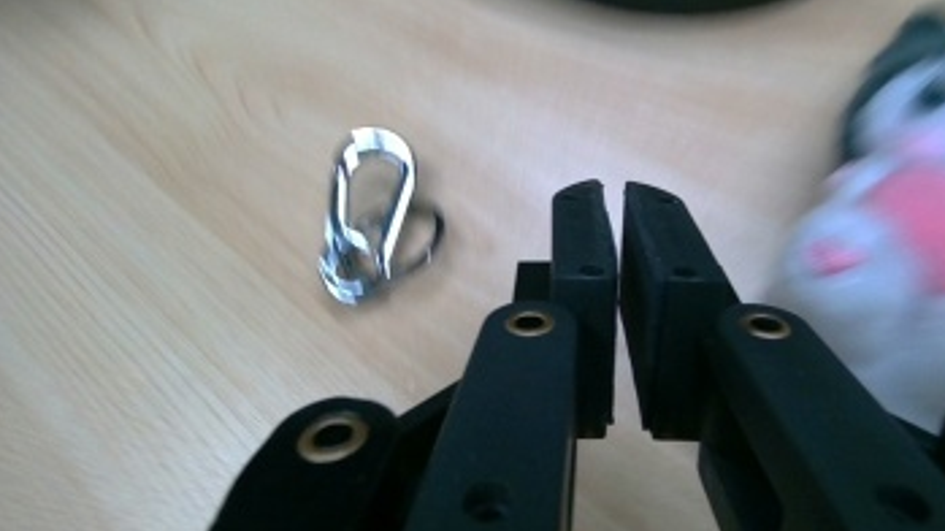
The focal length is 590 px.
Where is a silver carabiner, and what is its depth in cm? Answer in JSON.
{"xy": [361, 234], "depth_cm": 16.5}
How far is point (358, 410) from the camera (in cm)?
6.0
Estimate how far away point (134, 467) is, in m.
0.14
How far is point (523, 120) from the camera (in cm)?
18.6
